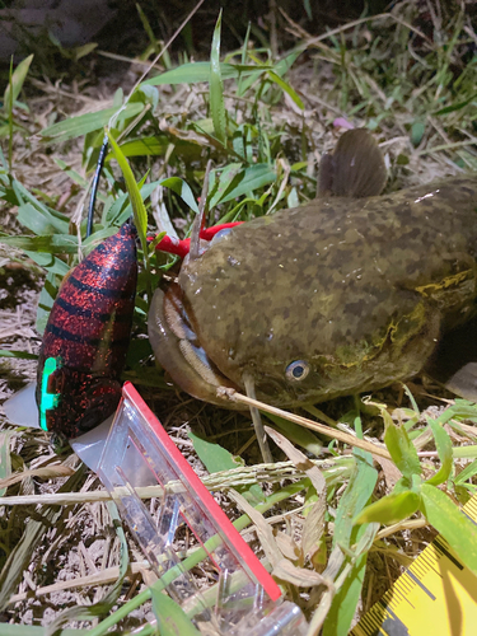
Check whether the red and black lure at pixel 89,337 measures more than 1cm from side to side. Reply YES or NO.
YES
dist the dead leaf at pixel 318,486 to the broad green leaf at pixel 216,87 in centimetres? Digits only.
14.7
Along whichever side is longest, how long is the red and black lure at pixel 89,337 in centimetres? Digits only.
6.6
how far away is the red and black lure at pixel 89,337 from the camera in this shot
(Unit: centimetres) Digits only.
17.8
